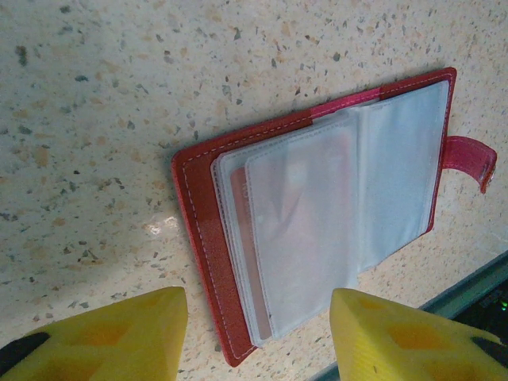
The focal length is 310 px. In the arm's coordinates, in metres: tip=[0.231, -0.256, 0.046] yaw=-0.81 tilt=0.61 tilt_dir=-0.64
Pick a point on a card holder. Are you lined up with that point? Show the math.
Card holder: pixel (463, 154)
Where the gripper would land, going straight down: (215, 258)
Offset right in the picture ≈ 0.159 m
Offset up in the picture ≈ 0.019 m
Picture right, in the arm's axes = (cos(yaw), sin(yaw)) = (cos(-0.81), sin(-0.81)) = (0.689, -0.724)
Picture up, in the arm's axes = (-sin(yaw), cos(yaw)) = (0.724, 0.689)
Move = offset right × picture right + offset up × picture up = 0.159 × (0.689, -0.724) + 0.019 × (0.724, 0.689) = (0.123, -0.102) m
Target = tip + move = (0.231, -0.256) + (0.123, -0.102) = (0.354, -0.358) m
Length of the move = √(0.123² + (-0.102)²) = 0.160 m
Lined up (within 0.02 m)? 0.160 ≥ 0.02, so no
